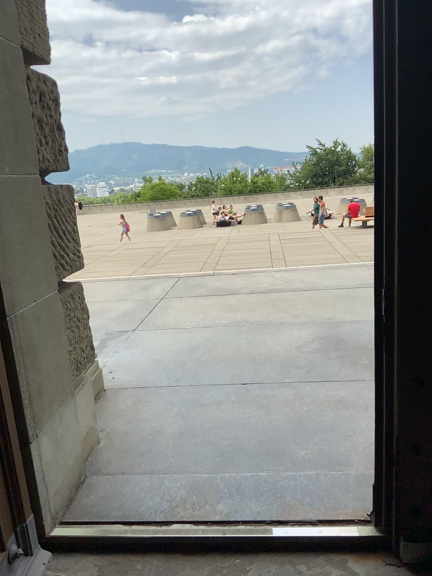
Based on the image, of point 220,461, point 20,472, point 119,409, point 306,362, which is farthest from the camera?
point 306,362

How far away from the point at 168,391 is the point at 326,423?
112 cm

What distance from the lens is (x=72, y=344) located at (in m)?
2.39

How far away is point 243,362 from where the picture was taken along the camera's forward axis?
3.75 metres

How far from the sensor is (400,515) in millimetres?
1739

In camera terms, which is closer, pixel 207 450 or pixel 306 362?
pixel 207 450

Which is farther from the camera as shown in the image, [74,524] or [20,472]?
[74,524]

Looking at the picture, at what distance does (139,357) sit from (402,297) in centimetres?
278

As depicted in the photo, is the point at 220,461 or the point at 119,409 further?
the point at 119,409

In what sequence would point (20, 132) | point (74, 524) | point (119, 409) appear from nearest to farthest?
point (20, 132)
point (74, 524)
point (119, 409)

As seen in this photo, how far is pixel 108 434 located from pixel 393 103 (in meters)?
2.24

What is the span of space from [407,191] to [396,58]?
1.26 ft

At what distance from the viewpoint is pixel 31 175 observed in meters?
1.98

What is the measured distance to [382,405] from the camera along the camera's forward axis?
5.55 feet

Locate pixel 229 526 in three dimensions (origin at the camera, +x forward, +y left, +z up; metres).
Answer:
(1.95, -0.05, -0.98)

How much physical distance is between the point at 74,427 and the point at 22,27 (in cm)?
182

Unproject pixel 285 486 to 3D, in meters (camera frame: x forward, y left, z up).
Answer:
(2.18, -0.31, -0.91)

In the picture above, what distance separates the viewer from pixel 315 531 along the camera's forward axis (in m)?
1.90

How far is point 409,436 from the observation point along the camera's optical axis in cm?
166

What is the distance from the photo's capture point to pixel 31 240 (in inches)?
77.3

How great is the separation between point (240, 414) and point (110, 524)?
1.10 metres

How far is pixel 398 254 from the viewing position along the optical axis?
4.98 feet

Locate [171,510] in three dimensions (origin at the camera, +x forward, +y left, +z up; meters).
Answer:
(2.06, 0.20, -0.96)
